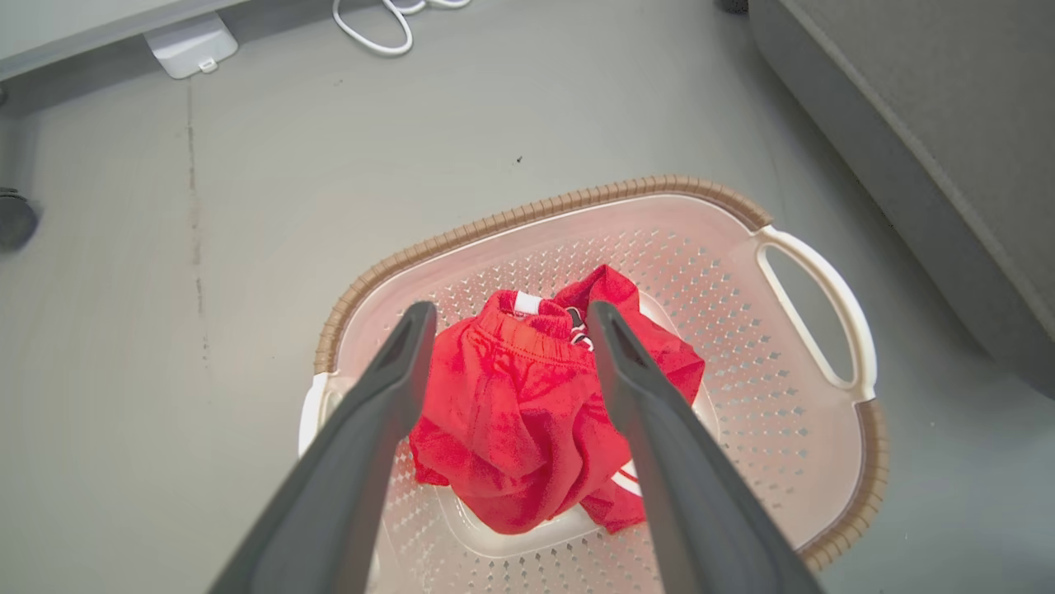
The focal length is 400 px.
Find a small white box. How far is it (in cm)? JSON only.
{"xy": [192, 44], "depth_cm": 47.5}
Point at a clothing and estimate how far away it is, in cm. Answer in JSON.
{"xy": [518, 442], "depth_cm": 19.8}
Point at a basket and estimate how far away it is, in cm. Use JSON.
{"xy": [672, 228], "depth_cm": 29.6}
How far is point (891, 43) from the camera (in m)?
0.313
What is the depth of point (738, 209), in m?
0.258
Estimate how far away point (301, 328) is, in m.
0.381
